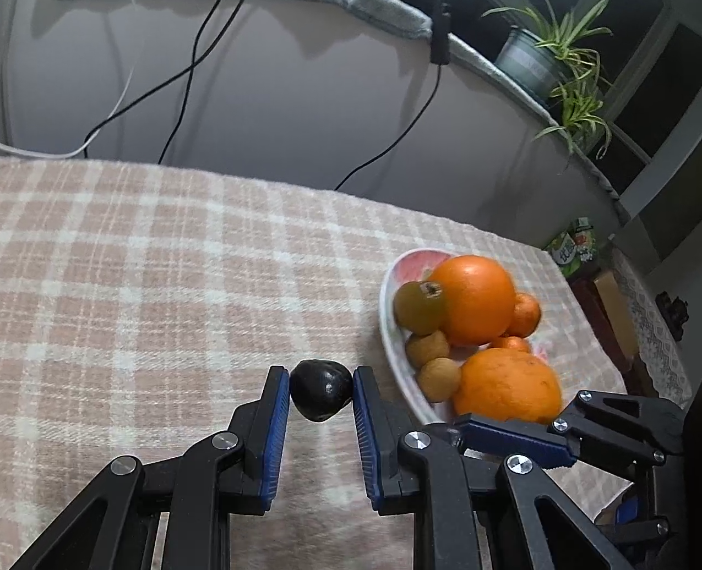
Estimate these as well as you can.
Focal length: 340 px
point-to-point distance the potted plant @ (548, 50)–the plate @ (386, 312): 589 millimeters.
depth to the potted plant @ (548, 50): 416 millimeters.
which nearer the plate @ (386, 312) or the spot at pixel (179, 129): The plate @ (386, 312).
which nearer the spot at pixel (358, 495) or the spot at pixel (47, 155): The spot at pixel (358, 495).
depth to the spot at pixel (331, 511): 137 millimeters.
